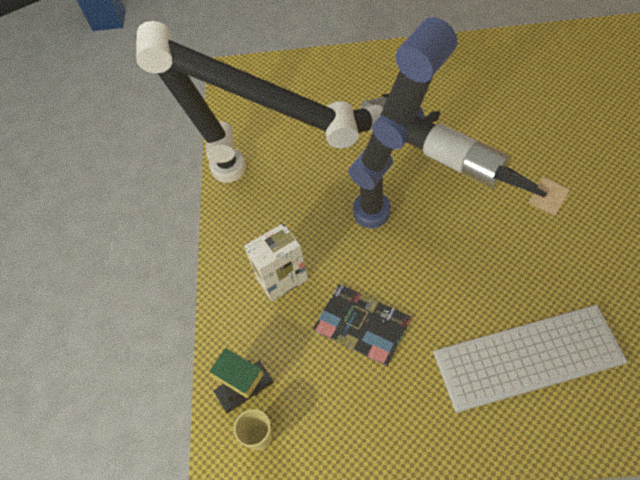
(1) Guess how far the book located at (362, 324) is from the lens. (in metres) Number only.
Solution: 1.35
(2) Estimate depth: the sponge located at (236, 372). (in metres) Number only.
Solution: 1.23
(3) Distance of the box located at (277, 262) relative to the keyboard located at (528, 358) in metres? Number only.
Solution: 0.54
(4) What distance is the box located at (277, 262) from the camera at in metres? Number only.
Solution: 1.28
